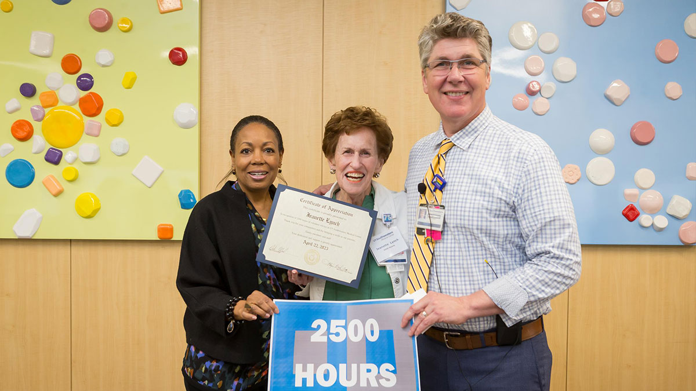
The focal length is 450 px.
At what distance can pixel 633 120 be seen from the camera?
2.82 metres

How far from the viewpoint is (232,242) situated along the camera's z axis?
1700 millimetres

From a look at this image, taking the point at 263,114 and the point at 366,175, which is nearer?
the point at 366,175

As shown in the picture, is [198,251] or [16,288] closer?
[198,251]

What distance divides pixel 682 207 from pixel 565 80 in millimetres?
1097

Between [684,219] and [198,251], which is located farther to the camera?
[684,219]

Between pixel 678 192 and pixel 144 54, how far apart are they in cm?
343

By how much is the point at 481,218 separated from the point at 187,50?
2.11m

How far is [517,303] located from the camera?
4.49ft

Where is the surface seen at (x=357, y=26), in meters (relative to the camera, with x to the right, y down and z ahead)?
(0.06, -1.06, 2.83)

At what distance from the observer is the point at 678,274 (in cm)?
292

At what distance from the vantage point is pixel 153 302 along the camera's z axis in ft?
9.25

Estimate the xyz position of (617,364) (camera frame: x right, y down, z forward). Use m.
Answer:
(1.74, 1.10, 2.92)

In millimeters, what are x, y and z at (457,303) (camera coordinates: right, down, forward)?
(337, 331, 1385)

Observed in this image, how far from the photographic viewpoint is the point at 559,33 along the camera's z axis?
2795 millimetres

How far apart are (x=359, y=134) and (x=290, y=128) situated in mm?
1249

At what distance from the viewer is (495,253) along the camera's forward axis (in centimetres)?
149

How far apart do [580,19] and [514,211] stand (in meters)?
1.96

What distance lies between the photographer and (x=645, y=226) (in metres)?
2.86

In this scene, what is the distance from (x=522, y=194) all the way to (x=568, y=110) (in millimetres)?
1679

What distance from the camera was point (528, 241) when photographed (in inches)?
56.4
